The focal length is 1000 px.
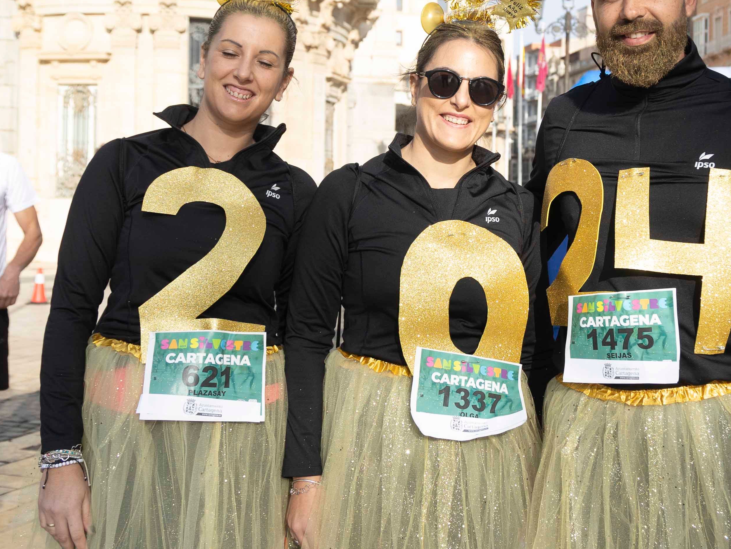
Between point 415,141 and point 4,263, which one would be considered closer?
point 415,141

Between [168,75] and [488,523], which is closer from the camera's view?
[488,523]

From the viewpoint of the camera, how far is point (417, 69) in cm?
270

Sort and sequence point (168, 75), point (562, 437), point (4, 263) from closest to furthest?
1. point (562, 437)
2. point (4, 263)
3. point (168, 75)

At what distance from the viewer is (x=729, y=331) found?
250cm

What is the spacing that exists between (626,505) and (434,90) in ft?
3.80

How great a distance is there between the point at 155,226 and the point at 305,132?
1866 centimetres

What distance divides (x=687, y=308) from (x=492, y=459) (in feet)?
2.05

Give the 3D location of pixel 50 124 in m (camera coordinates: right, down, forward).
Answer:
(-6.39, -3.07, 20.41)

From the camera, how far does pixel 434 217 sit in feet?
8.51

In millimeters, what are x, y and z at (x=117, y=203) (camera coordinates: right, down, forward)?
(-669, -197, 2733)

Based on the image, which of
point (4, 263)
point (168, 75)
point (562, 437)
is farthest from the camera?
point (168, 75)

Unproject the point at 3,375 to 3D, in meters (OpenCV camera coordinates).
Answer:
(-1.93, 0.53, 5.51)

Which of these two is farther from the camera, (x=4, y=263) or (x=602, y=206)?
(x=4, y=263)

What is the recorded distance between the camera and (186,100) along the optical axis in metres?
21.6

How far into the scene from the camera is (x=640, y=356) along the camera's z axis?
2469mm

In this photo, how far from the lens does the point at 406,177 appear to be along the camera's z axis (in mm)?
2657

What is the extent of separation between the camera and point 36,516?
284 centimetres

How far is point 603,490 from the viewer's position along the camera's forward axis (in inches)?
97.3

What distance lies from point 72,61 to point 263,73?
1849 cm

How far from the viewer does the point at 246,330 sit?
274 centimetres

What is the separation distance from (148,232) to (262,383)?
51 cm

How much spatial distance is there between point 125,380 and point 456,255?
939 millimetres
